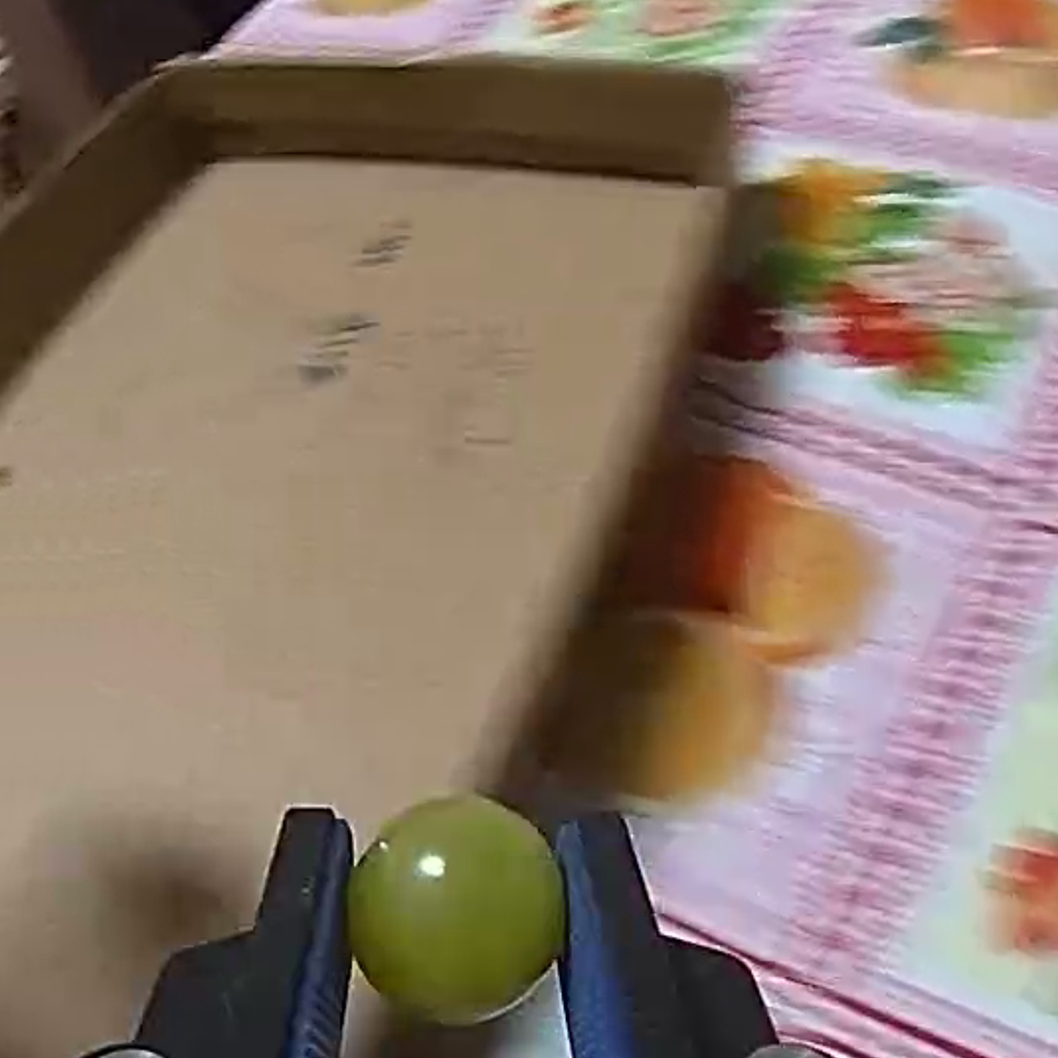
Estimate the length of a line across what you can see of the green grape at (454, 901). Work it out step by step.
True span: about 2.2 cm
Endpoints: (454, 795), (454, 1023)
Span in pixels = 1023 - 795 = 228 px
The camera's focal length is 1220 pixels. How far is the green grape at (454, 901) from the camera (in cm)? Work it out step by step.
Distance = focal length * true span / span in pixels = 1220 * 2.2 / 228 = 11.8 cm
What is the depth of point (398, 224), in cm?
35.2
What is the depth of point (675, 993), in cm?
8.6
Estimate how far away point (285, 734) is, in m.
0.243
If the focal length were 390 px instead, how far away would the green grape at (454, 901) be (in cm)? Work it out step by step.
Distance = focal length * true span / span in pixels = 390 * 2.2 / 228 = 3.8 cm
